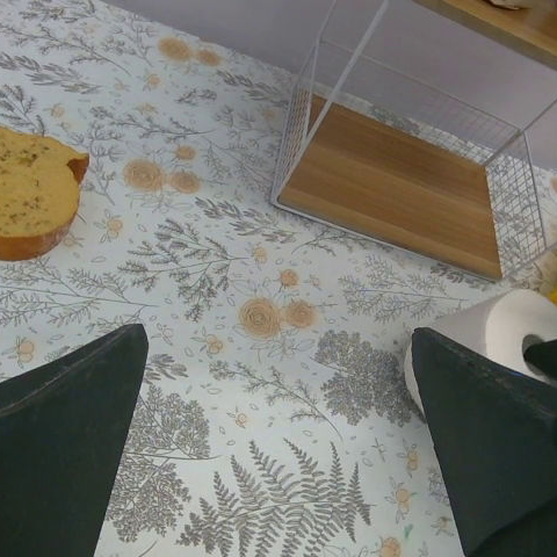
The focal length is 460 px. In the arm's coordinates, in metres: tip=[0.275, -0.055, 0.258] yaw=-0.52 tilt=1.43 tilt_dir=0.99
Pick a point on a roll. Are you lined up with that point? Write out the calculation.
Roll: at (498, 327)
Going straight down, the gripper lands at: (161, 459)
Gap right in the image: about 0.225 m
Gap up in the image: about 0.092 m
Image right, in the arm's axes = (cos(yaw), sin(yaw)) = (cos(-0.52), sin(-0.52)) = (0.868, -0.497)
Image up, in the arm's axes = (-sin(yaw), cos(yaw)) = (0.497, 0.868)
Move = gap right * image right + gap up * image up = 0.225 * (0.868, -0.497) + 0.092 * (0.497, 0.868) = (0.241, -0.032) m
New position = tip + move = (0.275, -0.055) + (0.241, -0.032) = (0.516, -0.087) m
Length of the move = sqrt(0.241^2 + (-0.032)^2) = 0.243 m
Lined up (within 0.02 m)? 0.243 >= 0.02, so no
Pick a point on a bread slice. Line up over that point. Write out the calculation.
Bread slice: at (21, 186)
Going straight down, the gripper lands at: (161, 459)
Gap right in the image: about -0.146 m
Gap up in the image: about 0.196 m
Image right, in the arm's axes = (cos(yaw), sin(yaw)) = (cos(-0.52), sin(-0.52)) = (0.868, -0.497)
Image up, in the arm's axes = (-sin(yaw), cos(yaw)) = (0.497, 0.868)
Move = gap right * image right + gap up * image up = -0.146 * (0.868, -0.497) + 0.196 * (0.497, 0.868) = (-0.029, 0.243) m
New position = tip + move = (0.275, -0.055) + (-0.029, 0.243) = (0.246, 0.188) m
Length of the move = sqrt((-0.029)^2 + 0.243^2) = 0.245 m
Lined up to begin with (within 0.02 m)? 0.245 >= 0.02, so no
